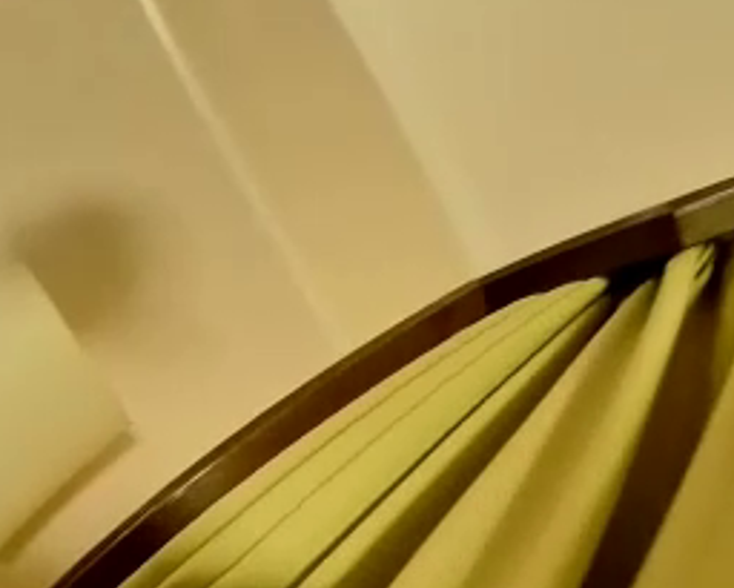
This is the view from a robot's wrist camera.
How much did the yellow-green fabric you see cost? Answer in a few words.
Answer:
Can't tell from the photo.
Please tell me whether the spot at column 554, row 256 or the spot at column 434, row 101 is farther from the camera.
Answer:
the spot at column 434, row 101
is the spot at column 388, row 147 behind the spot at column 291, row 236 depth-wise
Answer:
yes
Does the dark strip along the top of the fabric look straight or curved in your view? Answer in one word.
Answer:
Curved
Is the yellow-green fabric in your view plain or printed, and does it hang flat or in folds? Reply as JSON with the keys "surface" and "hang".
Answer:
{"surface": "plain", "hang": "folds"}
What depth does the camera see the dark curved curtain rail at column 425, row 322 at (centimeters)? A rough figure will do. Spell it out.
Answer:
sixty-six centimetres
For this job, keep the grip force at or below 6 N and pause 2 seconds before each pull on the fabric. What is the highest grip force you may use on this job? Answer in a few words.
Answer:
6 N at most
